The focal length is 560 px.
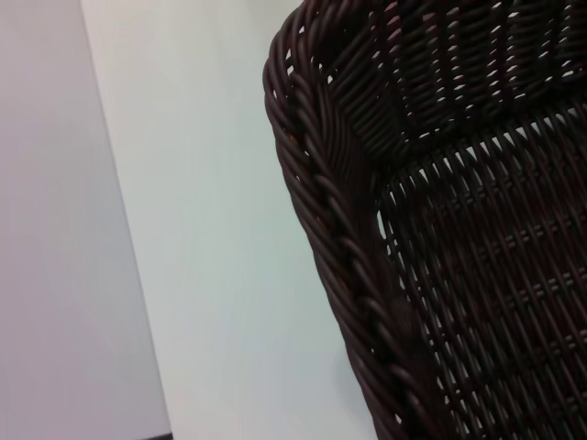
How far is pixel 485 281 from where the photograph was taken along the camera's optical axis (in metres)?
0.319

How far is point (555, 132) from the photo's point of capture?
33.7 cm

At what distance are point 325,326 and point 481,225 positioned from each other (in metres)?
0.113

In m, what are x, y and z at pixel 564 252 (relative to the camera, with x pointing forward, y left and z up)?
(0.316, -0.155, -0.017)

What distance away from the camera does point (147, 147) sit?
44.0 cm

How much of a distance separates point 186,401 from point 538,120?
0.286m

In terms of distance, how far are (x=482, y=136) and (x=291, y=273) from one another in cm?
14.8

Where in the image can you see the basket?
[348, 247]

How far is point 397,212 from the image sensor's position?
341 millimetres

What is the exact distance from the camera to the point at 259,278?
373mm

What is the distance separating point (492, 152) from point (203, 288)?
21.0 centimetres

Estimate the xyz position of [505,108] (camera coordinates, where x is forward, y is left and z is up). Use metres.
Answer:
(0.339, -0.131, 0.069)

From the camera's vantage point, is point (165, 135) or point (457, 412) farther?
point (165, 135)

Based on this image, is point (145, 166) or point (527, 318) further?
point (145, 166)

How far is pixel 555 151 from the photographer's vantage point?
33.3cm

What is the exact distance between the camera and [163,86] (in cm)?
44.6

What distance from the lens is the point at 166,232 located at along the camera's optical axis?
41.4cm
